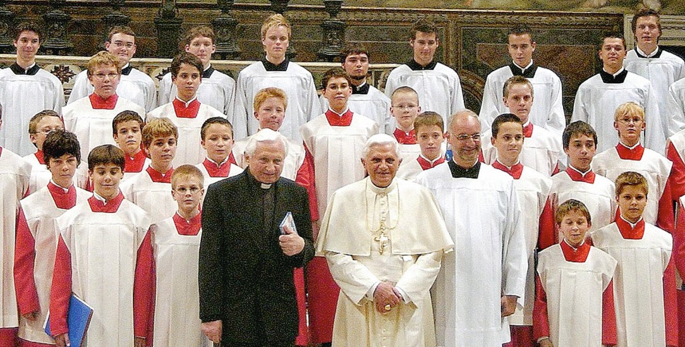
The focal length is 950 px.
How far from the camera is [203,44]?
7.61 metres

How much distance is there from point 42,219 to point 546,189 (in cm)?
314

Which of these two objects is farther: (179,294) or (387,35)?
(387,35)

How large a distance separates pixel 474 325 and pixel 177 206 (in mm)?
1935

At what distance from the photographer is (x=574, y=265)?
583 cm

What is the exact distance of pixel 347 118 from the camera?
6691 mm

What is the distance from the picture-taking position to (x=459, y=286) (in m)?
5.34

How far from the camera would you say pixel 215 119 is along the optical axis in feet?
19.7

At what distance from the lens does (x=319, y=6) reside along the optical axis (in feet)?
35.9

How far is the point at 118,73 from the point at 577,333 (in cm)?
358

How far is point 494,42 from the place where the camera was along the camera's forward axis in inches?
442

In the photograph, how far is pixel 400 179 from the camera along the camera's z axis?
5691 mm

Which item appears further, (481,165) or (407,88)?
(407,88)

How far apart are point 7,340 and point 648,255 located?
13.1 ft

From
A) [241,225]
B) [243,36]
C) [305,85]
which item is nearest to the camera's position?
[241,225]

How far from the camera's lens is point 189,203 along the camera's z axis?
542 cm

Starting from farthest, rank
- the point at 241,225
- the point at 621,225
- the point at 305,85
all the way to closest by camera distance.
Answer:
the point at 305,85, the point at 621,225, the point at 241,225

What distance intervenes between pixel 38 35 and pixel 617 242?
4617mm

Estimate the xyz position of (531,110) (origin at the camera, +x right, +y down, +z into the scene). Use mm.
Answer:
(1565, -524, 7898)

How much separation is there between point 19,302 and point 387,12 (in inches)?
257

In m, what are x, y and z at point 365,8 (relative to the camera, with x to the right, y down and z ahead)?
(0.27, -1.90, 10.98)

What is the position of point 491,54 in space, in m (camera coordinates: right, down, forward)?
(1.75, -1.40, 11.20)

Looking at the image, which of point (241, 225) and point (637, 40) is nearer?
point (241, 225)
